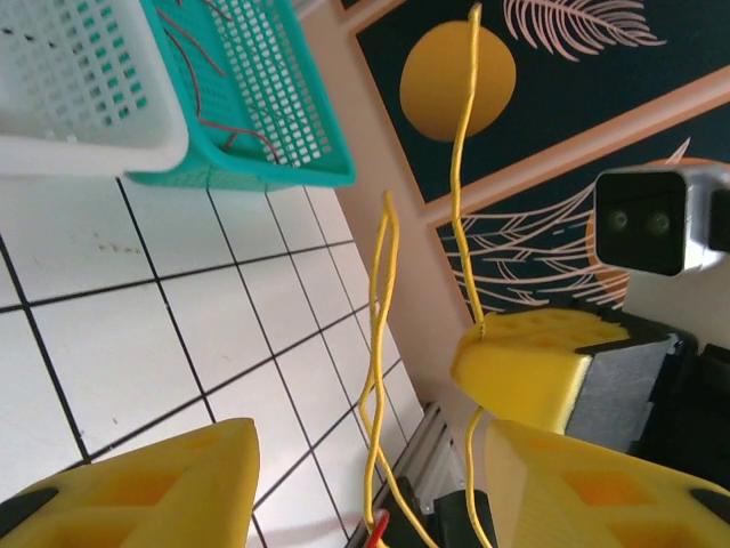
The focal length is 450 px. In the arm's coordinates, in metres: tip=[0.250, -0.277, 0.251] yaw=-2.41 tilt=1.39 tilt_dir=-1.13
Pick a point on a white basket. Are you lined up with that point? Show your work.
White basket: at (89, 107)
Going straight down, the gripper lands: left of the picture
Error right in the picture ≈ -0.061 m (as if seen from straight overhead; perspective puts the point's pixel right of the landing spot)
Error up in the picture ≈ 0.242 m
Picture right, in the arm's axes = (cos(yaw), sin(yaw)) = (cos(-2.41), sin(-2.41)) = (-0.744, -0.668)
Picture up, in the arm's axes = (-sin(yaw), cos(yaw)) = (0.668, -0.744)
Move = error right × picture right + error up × picture up = -0.061 × (-0.744, -0.668) + 0.242 × (0.668, -0.744) = (0.207, -0.139) m
Target = tip + move = (0.250, -0.277) + (0.207, -0.139) = (0.457, -0.416) m
Distance to move = √(0.207² + (-0.139)²) = 0.249 m
Lined up (within 0.02 m)? 0.249 ≥ 0.02, so no
